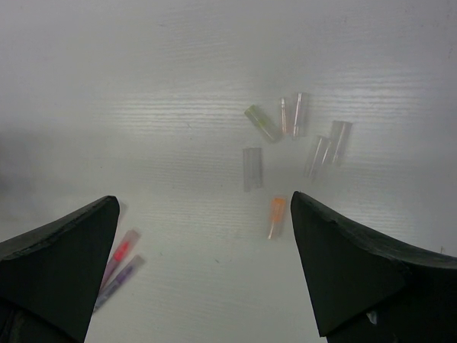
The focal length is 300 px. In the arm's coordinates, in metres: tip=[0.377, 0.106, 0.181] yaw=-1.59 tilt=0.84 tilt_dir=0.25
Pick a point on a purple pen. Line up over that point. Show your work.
Purple pen: pixel (137, 262)
Where the gripper would land: (255, 169)
Gap right in the picture ≈ -0.138 m
Gap up in the picture ≈ -0.110 m
Picture right, in the arm's axes = (cos(yaw), sin(yaw)) = (cos(-1.59), sin(-1.59)) = (-0.019, -1.000)
Picture up, in the arm's axes = (-sin(yaw), cos(yaw)) = (1.000, -0.019)
Move = gap right × picture right + gap up × picture up = -0.138 × (-0.019, -1.000) + (-0.110) × (1.000, -0.019) = (-0.107, 0.140) m
Goal = tip + move = (0.377, 0.106) + (-0.107, 0.140) = (0.270, 0.246) m
Length of the move = √((-0.107)² + 0.140²) = 0.176 m
Lined up already (within 0.02 m)? 0.176 ≥ 0.02, so no
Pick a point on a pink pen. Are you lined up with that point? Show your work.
Pink pen: pixel (132, 236)
Where the gripper would land: (255, 169)
Gap right in the picture ≈ -0.143 m
Gap up in the picture ≈ -0.079 m
Picture right, in the arm's axes = (cos(yaw), sin(yaw)) = (cos(-1.59), sin(-1.59)) = (-0.019, -1.000)
Picture up, in the arm's axes = (-sin(yaw), cos(yaw)) = (1.000, -0.019)
Move = gap right × picture right + gap up × picture up = -0.143 × (-0.019, -1.000) + (-0.079) × (1.000, -0.019) = (-0.076, 0.145) m
Goal = tip + move = (0.377, 0.106) + (-0.076, 0.145) = (0.301, 0.251) m
Length of the move = √((-0.076)² + 0.145²) = 0.164 m
Lined up (within 0.02 m)? 0.164 ≥ 0.02, so no
